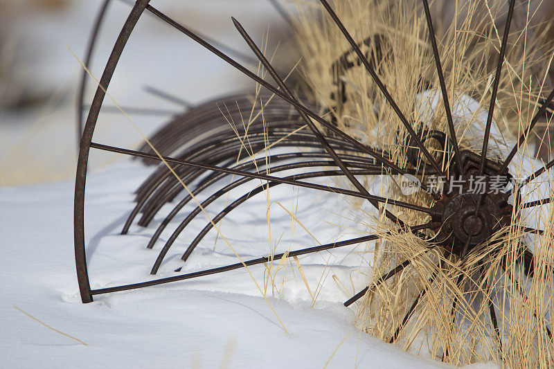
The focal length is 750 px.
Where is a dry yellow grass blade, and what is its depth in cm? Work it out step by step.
Pixel: (184, 186)
Edges: (66, 45), (288, 331)
Size in pixels = √((288 − 66)² + (331 − 45)²) = 362 px
Actual size ≈ 55.9 cm
Distance from the camera = focal length × actual size ÷ size in pixels = 750 × 55.9 ÷ 362 = 115.8 cm
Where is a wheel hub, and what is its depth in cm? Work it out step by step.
Pixel: (472, 207)
Edges: (451, 253), (492, 163)
Size in pixels = √((492 − 451)² + (253 − 163)²) = 99 px
Actual size ≈ 16.2 cm
Distance from the camera = focal length × actual size ÷ size in pixels = 750 × 16.2 ÷ 99 = 122.7 cm
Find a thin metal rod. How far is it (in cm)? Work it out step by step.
Pixel: (251, 176)
Edges: (91, 145), (429, 209)
Size in pixels = √((429 − 91)² + (209 − 145)²) = 344 px
Actual size ≈ 57.3 cm
Distance from the camera = focal length × actual size ÷ size in pixels = 750 × 57.3 ÷ 344 = 124.9 cm
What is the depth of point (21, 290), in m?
1.285
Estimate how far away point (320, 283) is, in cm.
136.3
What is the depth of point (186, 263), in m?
1.452
